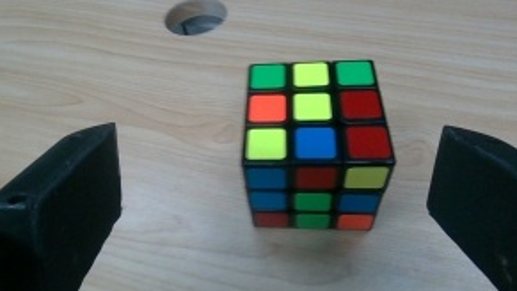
Is the cube small enough across to fit a 81 mm opening?
A: No B: Yes
B

